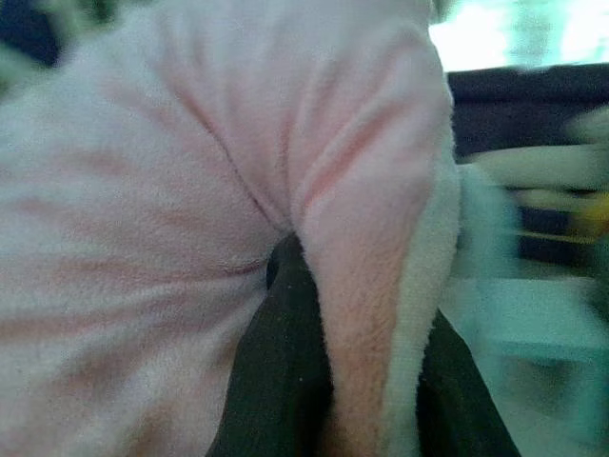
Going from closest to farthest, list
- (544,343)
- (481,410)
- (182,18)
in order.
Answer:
1. (481,410)
2. (182,18)
3. (544,343)

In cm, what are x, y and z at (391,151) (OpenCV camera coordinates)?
(1.6, -1.4, 7.3)

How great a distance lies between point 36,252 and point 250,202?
0.050 m

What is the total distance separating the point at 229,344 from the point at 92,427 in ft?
0.098

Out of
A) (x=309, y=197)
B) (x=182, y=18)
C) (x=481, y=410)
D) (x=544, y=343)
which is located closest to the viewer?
(x=481, y=410)

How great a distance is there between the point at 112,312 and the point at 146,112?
0.052 metres

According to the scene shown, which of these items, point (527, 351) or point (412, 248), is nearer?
point (412, 248)

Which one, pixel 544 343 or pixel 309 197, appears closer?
pixel 309 197

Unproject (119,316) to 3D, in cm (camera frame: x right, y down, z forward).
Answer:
(-4.1, 2.0, 8.5)

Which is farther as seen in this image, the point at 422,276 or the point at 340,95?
the point at 340,95

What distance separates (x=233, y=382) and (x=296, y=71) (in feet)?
0.223

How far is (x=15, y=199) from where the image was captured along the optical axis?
0.310 feet

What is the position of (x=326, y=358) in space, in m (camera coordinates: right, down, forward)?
(0.003, 0.021, 0.060)

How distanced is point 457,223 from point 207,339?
59mm

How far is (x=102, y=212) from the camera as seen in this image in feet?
0.302

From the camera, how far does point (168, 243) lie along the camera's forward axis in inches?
3.67

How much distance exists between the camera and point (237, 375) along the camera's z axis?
0.060 m

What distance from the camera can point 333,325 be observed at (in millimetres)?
62

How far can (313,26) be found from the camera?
92 mm

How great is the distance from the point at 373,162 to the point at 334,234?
1.6 centimetres

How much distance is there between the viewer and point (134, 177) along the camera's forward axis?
0.316 feet

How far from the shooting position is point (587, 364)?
32.56 inches

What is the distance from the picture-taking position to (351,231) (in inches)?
2.60
